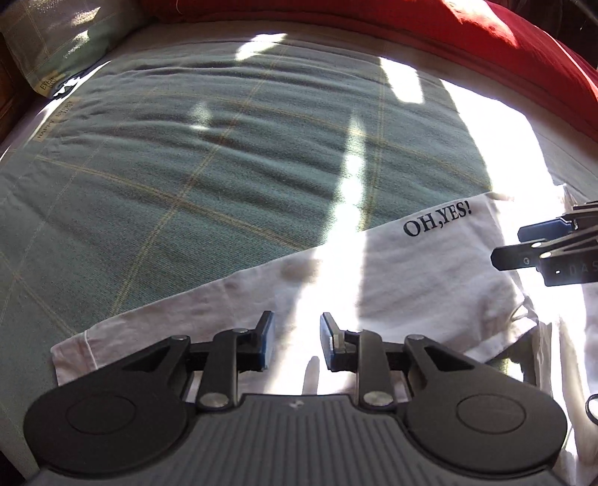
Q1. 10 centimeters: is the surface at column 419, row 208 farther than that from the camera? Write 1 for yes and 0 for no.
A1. 1

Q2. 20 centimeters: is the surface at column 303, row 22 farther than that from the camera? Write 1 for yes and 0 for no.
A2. 1

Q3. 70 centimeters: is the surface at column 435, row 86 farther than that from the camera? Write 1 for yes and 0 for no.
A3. 0

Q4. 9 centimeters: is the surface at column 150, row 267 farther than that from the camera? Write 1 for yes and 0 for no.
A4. 1

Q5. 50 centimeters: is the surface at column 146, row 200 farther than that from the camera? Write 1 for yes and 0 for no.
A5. 0

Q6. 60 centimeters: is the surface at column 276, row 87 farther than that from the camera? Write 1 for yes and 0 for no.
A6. 0

